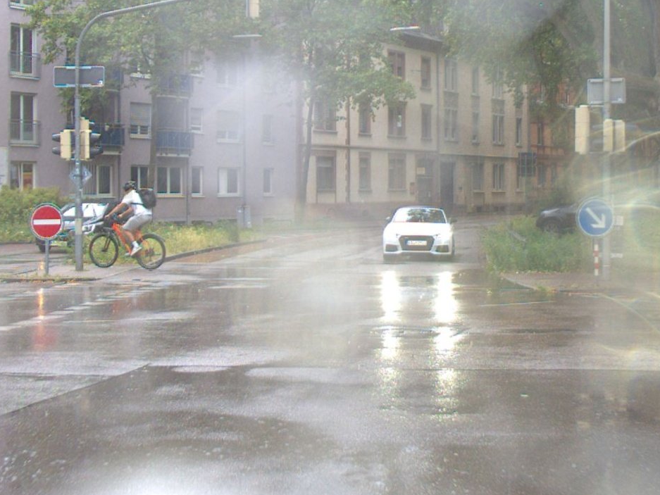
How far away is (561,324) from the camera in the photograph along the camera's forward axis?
63.4 ft

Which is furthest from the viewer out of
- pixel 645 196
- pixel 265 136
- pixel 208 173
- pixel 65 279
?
pixel 265 136

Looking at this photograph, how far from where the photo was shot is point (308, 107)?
65244mm

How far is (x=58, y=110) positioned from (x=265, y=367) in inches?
1663

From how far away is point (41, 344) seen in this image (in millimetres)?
22097

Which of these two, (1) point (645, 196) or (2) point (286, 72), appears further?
(2) point (286, 72)

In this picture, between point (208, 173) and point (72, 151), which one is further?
point (208, 173)

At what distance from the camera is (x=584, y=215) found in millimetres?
19285

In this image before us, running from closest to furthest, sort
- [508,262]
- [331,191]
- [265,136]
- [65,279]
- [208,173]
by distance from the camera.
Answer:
[65,279], [508,262], [208,173], [265,136], [331,191]

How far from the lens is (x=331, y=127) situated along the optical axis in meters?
67.8

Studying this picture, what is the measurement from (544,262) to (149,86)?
34202 millimetres

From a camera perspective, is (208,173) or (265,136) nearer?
(208,173)

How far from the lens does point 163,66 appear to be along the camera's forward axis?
4855 cm

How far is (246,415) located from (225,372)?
6.33ft

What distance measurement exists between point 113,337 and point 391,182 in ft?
184

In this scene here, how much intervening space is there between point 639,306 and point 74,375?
10504 mm

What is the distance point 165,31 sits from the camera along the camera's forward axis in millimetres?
44251

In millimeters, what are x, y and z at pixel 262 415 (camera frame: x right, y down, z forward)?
(-448, 1067, 7735)

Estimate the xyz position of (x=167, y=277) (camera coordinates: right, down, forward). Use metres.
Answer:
(-3.18, 0.54, 22.62)

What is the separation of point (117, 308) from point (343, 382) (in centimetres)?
1378

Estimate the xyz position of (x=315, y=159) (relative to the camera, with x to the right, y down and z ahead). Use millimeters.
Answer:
(-838, -4869, 66020)

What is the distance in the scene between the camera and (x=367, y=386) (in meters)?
8.90

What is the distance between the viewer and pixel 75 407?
2185 centimetres
